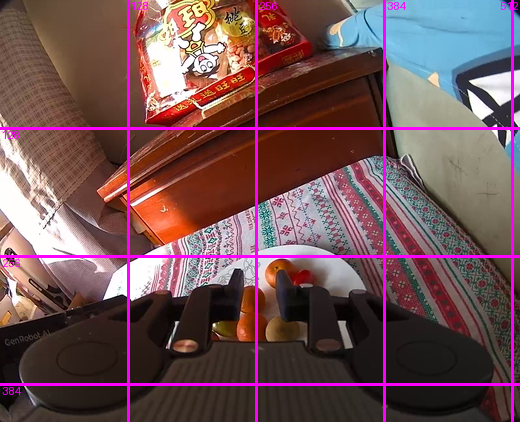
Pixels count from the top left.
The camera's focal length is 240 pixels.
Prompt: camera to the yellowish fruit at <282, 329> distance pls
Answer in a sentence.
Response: From the viewpoint of this photo, the yellowish fruit at <282, 329> is 189mm away.

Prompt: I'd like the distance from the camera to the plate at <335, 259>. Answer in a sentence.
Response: The plate at <335, 259> sits 231mm from the camera.

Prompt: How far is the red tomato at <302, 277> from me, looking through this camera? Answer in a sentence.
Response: The depth of the red tomato at <302, 277> is 226mm.

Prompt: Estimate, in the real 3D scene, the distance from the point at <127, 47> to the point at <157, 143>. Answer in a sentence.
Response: From the point at <127, 47> to the point at <157, 143> it is 527mm.

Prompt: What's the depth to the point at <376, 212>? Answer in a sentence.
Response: The point at <376, 212> has a depth from the camera of 261mm.

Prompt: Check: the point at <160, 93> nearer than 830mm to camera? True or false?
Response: True

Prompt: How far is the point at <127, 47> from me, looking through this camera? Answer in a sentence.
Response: The distance from the camera to the point at <127, 47> is 534mm.

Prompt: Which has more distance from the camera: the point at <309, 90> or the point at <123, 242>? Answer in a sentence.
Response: Out of the point at <123, 242> and the point at <309, 90>, the one further from the camera is the point at <123, 242>.

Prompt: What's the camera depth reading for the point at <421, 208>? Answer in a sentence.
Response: The camera is separated from the point at <421, 208> by 223mm.

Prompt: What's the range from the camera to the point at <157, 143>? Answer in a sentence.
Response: The photo places the point at <157, 143> at a depth of 343mm.

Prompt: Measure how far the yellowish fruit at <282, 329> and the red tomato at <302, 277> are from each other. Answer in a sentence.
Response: A straight line from the yellowish fruit at <282, 329> to the red tomato at <302, 277> would be 57mm long.

